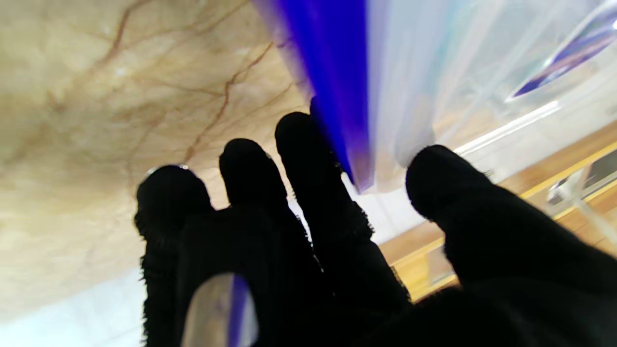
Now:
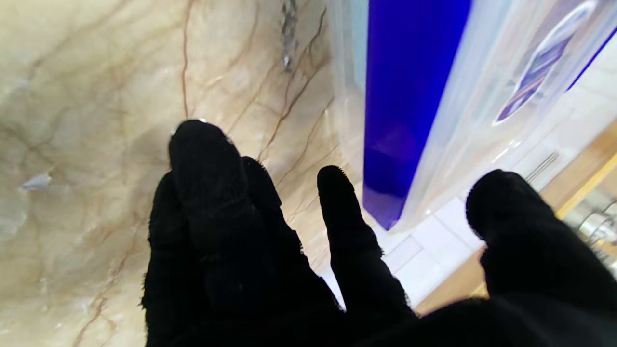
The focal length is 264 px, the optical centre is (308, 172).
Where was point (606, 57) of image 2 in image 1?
[563, 103]
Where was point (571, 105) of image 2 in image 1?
[520, 134]
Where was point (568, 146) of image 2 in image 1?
[504, 169]
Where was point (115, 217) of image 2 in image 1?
[19, 89]
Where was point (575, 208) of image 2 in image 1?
hidden
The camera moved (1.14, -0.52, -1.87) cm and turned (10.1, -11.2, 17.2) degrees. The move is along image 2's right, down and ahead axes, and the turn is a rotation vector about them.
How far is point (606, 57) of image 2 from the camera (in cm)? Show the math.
In image 1: (563, 103)
Lens distortion: too large to triangulate
Depth by eye ≈ 45.3 cm
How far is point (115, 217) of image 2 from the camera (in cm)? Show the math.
In image 1: (19, 89)
Lens distortion: too large to triangulate
Depth by eye ≈ 12.8 cm
